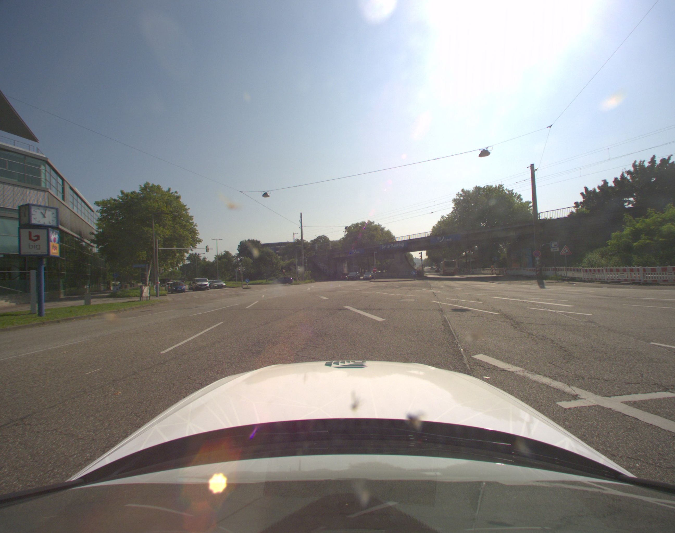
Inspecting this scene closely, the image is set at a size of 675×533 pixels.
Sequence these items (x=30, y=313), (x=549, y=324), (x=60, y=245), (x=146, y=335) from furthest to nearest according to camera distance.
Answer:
(x=30, y=313), (x=60, y=245), (x=146, y=335), (x=549, y=324)

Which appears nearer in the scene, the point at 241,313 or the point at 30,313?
the point at 241,313

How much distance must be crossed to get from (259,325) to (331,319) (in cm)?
203

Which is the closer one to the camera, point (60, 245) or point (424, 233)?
point (60, 245)

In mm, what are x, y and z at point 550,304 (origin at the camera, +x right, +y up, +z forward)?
(7440, -1377, 9021)

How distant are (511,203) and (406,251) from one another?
31.6 meters

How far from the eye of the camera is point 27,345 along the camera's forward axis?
262 inches

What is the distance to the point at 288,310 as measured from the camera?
9.56 metres

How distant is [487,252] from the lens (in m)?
59.1

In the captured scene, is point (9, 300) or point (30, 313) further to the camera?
point (9, 300)

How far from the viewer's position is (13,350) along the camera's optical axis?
20.6 feet

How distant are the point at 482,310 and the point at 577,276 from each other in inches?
778

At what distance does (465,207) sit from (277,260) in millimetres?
53113

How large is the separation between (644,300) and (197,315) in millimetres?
16895

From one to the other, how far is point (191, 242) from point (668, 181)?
65.3 meters

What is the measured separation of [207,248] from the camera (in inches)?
1324

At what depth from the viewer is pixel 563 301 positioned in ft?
31.6

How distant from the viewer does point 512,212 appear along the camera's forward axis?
62.4 m

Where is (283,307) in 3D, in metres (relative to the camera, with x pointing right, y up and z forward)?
(-2.42, -1.73, 10.38)

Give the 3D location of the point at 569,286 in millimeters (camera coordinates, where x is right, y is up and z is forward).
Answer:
(15749, -1494, 17502)

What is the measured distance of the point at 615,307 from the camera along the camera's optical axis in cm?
795

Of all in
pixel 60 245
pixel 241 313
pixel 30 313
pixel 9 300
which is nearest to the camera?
pixel 241 313

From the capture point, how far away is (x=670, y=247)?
1758 cm
